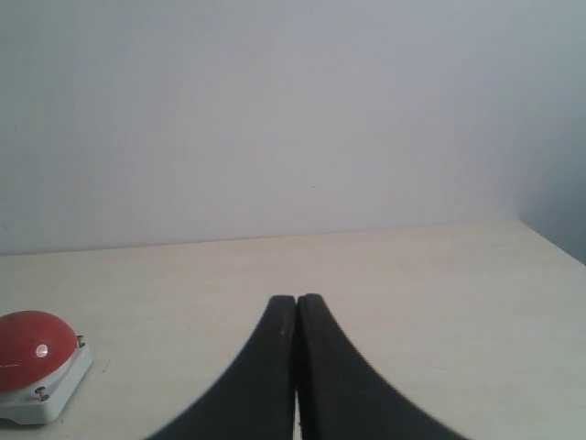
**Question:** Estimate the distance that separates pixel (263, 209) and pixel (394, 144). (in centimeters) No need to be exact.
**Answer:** Around 21 centimeters.

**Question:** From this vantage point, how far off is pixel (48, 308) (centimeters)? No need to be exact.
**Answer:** Around 54 centimeters.

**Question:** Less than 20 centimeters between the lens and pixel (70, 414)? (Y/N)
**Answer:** N.

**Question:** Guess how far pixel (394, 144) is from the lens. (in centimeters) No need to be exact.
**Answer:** Around 65 centimeters.

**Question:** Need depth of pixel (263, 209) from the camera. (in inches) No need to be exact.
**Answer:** Around 27 inches.

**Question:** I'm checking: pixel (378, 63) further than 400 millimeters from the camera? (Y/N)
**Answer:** Y.

